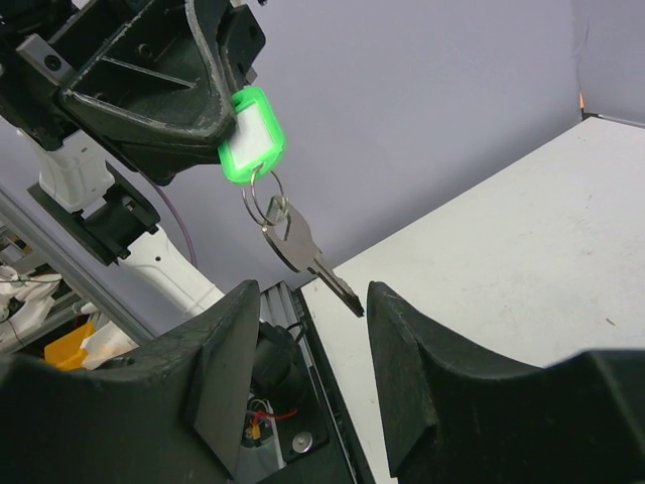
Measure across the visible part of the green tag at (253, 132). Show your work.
Actual size ≈ 2.1 cm
Edge pixels: (219, 149), (277, 121)
Size in pixels = √((277 − 219)² + (149 − 121)²) = 64 px
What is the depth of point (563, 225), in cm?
63.7
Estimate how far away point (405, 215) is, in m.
0.861
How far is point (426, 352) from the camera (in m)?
0.081
